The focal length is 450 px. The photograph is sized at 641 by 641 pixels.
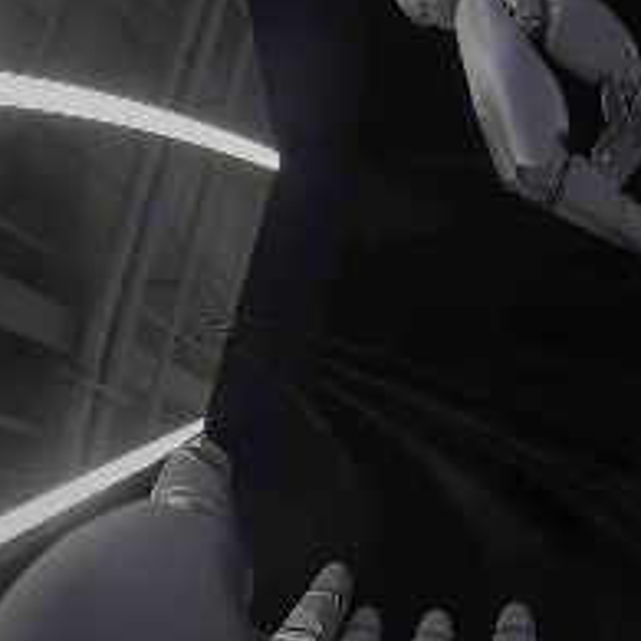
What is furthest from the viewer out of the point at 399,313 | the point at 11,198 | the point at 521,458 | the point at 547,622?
the point at 11,198

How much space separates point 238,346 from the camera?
4.967ft

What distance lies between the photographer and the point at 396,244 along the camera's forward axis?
4.688 feet

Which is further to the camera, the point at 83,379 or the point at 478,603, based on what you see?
the point at 83,379

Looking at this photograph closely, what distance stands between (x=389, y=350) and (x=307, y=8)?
2.786ft

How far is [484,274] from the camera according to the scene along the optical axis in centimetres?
126.6

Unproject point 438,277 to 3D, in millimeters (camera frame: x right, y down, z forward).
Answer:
(349, -108, 1341)

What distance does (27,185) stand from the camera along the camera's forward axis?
83.10 inches

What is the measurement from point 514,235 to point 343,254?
21.56 inches

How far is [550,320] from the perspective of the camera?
1.146 meters

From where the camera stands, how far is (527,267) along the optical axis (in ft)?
3.936

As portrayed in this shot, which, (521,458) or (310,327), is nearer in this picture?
(521,458)

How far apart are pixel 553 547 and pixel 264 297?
44.38 inches

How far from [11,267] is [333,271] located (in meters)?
1.775

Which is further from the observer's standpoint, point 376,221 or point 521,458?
point 376,221

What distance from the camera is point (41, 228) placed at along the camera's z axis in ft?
7.283

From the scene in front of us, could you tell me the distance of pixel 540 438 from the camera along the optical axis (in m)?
1.034

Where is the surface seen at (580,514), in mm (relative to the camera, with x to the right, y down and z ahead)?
(578, 293, 869)

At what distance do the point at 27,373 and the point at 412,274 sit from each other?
6.829 feet

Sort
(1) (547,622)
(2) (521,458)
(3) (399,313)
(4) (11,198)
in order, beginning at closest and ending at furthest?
(1) (547,622) → (2) (521,458) → (3) (399,313) → (4) (11,198)

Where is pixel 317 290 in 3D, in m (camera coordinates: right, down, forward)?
(-0.010, -0.080, 1.530)

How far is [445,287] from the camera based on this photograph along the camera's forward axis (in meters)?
1.325

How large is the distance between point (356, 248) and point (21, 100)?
1132 mm
